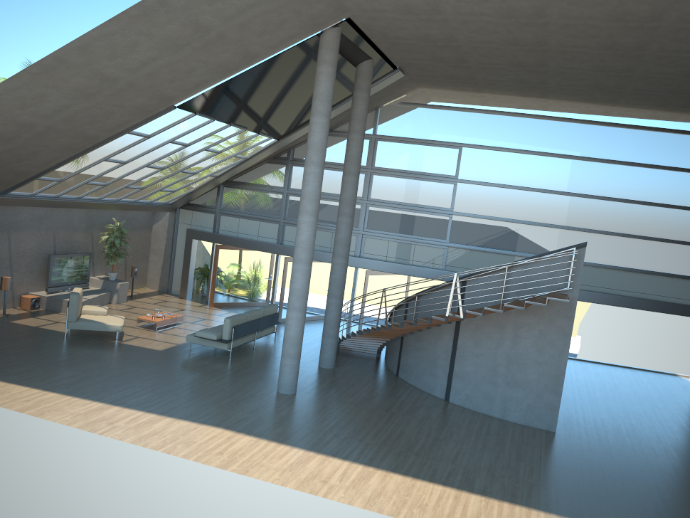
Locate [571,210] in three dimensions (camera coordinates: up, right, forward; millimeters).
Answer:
(1281, 6046, 16840)

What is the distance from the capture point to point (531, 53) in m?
12.3

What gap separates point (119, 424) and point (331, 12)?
7.66m

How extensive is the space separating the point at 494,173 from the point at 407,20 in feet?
22.5

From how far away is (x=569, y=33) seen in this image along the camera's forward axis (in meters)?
10.7

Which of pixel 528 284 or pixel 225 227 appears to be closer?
pixel 528 284

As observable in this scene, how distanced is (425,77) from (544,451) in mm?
9374

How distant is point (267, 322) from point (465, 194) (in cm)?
641

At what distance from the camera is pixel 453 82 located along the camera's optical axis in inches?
627

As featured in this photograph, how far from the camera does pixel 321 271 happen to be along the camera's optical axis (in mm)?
19591

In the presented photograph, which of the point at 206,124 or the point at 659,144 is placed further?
the point at 659,144

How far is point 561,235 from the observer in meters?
16.9

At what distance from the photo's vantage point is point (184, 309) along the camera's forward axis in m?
18.8

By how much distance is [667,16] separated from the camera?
368 inches

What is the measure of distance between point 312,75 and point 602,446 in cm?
930

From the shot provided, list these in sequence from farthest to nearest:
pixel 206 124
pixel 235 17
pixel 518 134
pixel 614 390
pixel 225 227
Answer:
pixel 225 227 > pixel 518 134 > pixel 614 390 > pixel 206 124 > pixel 235 17

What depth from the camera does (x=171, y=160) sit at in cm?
1577

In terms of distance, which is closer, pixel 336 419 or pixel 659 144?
pixel 336 419

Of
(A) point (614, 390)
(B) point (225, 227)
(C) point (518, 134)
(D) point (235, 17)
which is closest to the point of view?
(D) point (235, 17)

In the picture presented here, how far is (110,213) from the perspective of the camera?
19261mm

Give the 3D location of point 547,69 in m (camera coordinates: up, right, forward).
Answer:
(4.03, 4.30, 13.40)

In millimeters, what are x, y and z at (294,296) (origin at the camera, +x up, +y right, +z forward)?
(-709, -965, 11971)

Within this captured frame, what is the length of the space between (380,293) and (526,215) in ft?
15.1
